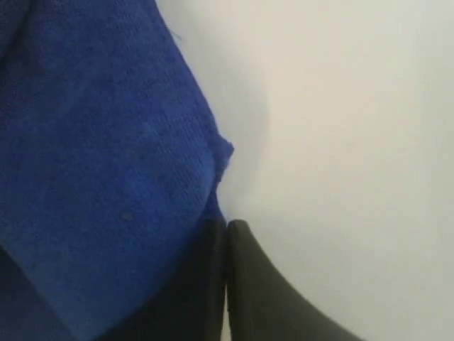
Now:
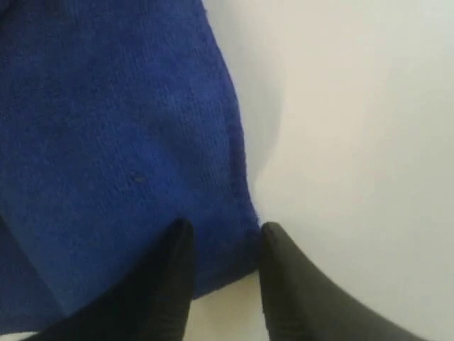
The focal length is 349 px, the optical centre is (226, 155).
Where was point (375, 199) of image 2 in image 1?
[392, 155]
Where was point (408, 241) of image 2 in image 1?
[441, 198]
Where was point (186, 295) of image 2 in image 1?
on the gripper
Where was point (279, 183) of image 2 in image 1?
[277, 158]
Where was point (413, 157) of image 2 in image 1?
[428, 97]
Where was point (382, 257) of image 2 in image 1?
[413, 221]
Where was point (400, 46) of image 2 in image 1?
out of view
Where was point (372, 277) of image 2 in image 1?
[404, 246]
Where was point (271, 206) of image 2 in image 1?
[272, 185]
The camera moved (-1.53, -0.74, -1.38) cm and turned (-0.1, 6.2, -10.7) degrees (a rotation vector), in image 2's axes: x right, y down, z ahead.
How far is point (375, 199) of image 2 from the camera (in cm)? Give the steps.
Same point in image 1: (392, 155)
Lens distortion: small
Without the rotation = (392, 155) rotated by (0.1, -6.2, 10.7) degrees = (345, 180)
Disparity in x = 345 − 375 = -30 px
Pixels from centre = 345 − 226 = 119 px
Depth = (focal length × move right − pixels from centre × move ahead) / disparity = (349 × (-1.53) − 119 × (-1.38)) / (-30) = (-533.97 − (-164.22)) / (-30) = -369.75 / (-30) = 12.3 cm
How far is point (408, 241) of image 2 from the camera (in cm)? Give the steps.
Same point in image 1: (441, 198)
Lens distortion: small
Without the rotation = (441, 198) rotated by (0.1, -6.2, 10.7) degrees = (381, 229)
Disparity in x = 381 − 408 = -27 px
Pixels from centre = 381 − 226 = 155 px
Depth = (focal length × move right − pixels from centre × move ahead) / disparity = (349 × (-1.53) − 155 × (-1.38)) / (-27) = (-533.97 − (-213.9)) / (-27) = -320.07 / (-27) = 11.9 cm
